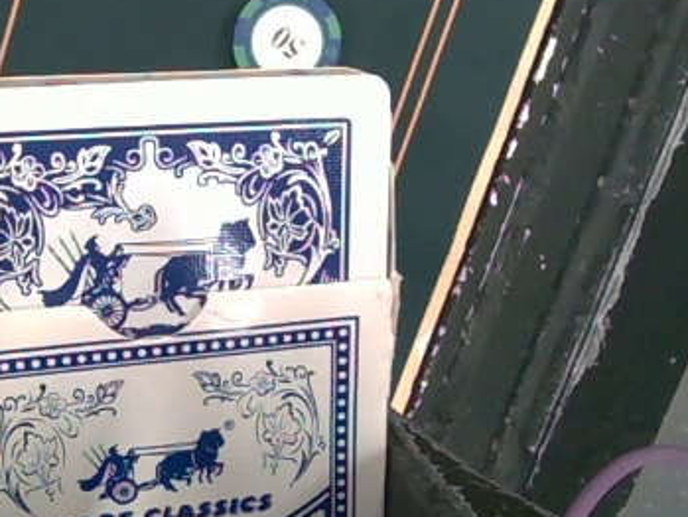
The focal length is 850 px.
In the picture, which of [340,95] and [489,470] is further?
[489,470]

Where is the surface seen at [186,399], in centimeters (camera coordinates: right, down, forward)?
(-2.1, 1.9, 10.9)

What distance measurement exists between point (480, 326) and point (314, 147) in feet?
0.878

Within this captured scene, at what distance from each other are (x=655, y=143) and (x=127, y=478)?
0.310m

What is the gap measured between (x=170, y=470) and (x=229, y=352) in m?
0.018

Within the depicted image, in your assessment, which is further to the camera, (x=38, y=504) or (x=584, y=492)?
(x=584, y=492)

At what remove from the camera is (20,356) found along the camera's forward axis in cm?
10.1

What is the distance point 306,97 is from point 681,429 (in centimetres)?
33.7

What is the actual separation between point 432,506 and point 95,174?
0.056 m

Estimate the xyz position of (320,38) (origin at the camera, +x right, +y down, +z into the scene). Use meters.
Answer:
(-0.010, -0.080, 0.315)

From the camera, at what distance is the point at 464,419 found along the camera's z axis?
0.372 meters

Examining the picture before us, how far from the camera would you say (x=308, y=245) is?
0.111 m

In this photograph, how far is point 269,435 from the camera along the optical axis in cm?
11.4

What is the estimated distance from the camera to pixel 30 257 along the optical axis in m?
0.100

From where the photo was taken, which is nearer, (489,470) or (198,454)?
(198,454)

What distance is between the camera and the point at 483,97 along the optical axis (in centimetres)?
34.9

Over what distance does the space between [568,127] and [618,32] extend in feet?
0.135

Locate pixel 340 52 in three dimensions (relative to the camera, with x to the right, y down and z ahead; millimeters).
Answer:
(-3, -79, 331)

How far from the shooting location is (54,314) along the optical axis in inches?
3.99

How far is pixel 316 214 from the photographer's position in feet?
0.362

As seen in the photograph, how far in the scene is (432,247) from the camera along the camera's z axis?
0.355m
